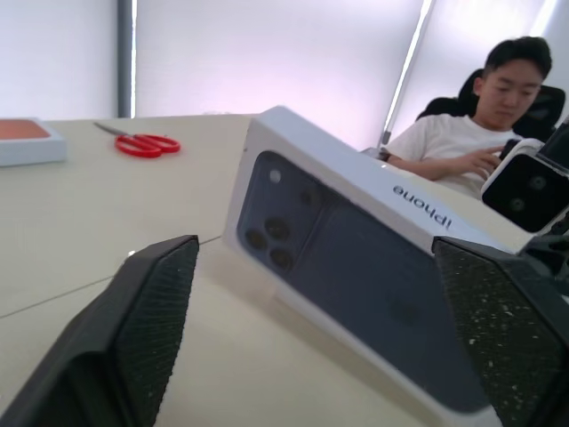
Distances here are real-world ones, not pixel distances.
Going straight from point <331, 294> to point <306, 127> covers one hundred three millimetres.
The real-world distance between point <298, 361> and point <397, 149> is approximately one thousand thirty-nine millimetres.
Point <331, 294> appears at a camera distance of two hundred twenty millimetres.
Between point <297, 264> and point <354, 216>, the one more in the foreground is point <354, 216>.
